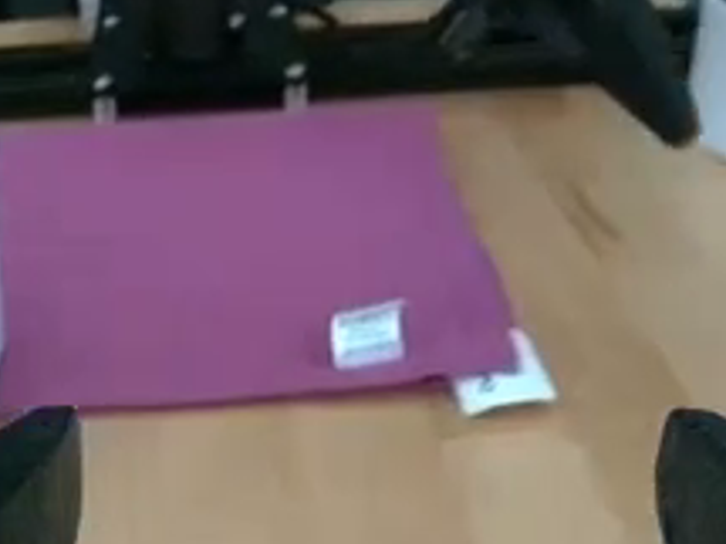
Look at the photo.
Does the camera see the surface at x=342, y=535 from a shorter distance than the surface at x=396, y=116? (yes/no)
yes
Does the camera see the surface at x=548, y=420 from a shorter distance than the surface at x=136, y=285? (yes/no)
yes
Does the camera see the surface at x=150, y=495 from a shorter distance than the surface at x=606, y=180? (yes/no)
yes
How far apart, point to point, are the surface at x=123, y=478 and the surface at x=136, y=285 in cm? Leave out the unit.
11.2
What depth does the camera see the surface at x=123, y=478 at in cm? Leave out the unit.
35.2
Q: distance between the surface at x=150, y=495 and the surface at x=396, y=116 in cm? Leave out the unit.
29.6
